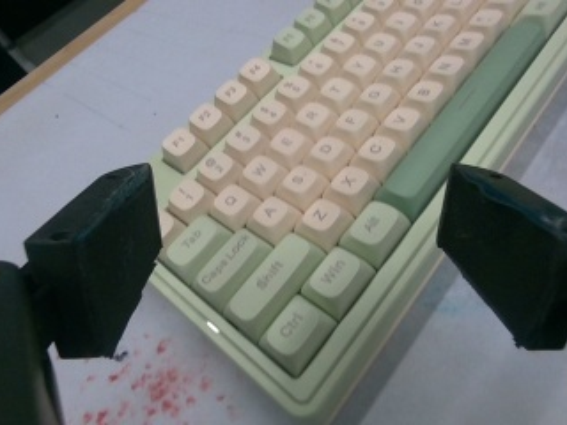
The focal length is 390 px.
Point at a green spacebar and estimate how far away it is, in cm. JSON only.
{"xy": [417, 177], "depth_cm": 14.8}
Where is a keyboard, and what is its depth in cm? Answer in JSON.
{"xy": [397, 87], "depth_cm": 17.9}
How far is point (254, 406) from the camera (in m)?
0.14
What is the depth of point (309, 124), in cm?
17.7
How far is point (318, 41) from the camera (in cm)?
21.4
